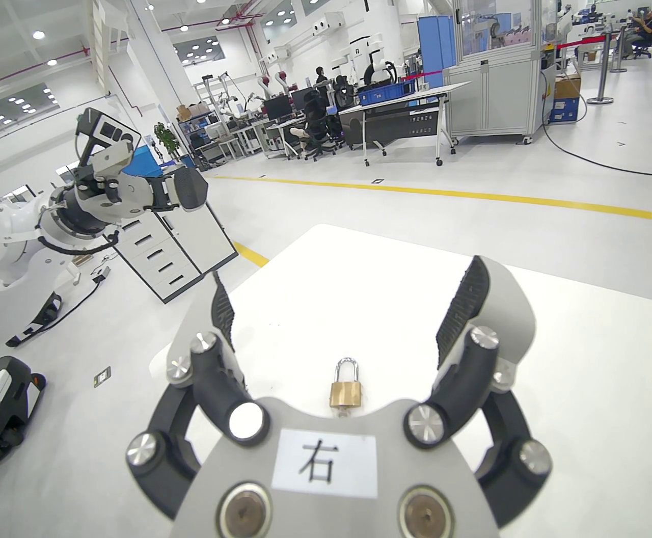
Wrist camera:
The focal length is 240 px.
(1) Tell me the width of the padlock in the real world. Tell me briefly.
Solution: Looks like 4.1 centimeters.
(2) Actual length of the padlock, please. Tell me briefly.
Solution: Around 8.0 centimeters, longest side.
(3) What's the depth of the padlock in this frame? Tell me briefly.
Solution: About 35.3 centimeters.
